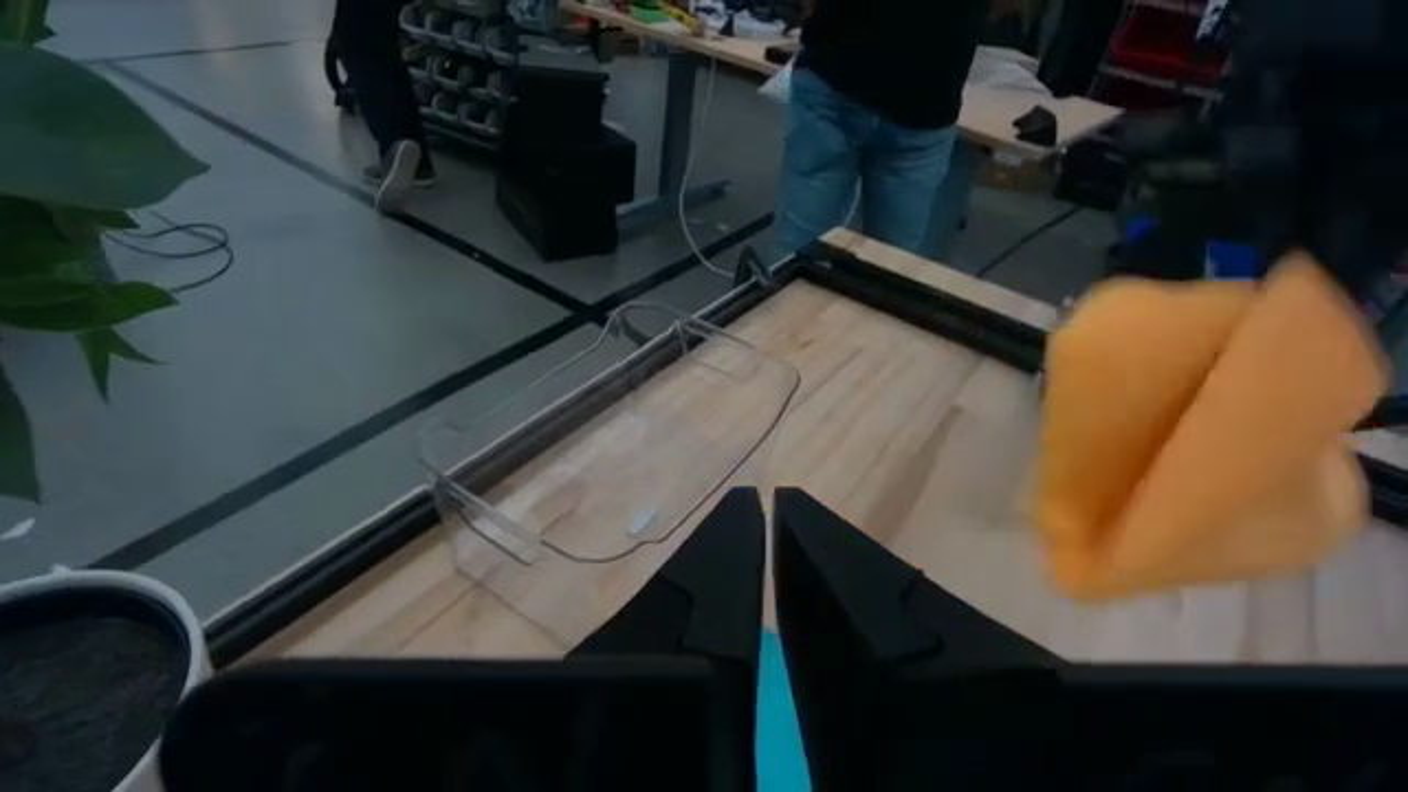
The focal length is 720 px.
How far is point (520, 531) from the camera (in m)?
0.528
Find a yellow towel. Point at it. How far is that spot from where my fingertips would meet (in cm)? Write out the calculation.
Where the fingertips would meet: at (776, 528), depth ≈ 11.0 cm
Yellow towel: at (1215, 377), depth ≈ 27.5 cm
Ahead = object depth − fingertip depth = 27.5 − 11.0 = 16.5 cm
Right of the fingertips ≈ 18.7 cm
Down from the fingertips ≈ -2.9 cm
Total distance = √(ahead² + right² + down²) = √(16.5² + 18.7² + (-2.9)²) = 25.1 cm
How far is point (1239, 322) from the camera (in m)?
0.278
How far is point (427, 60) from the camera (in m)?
3.518
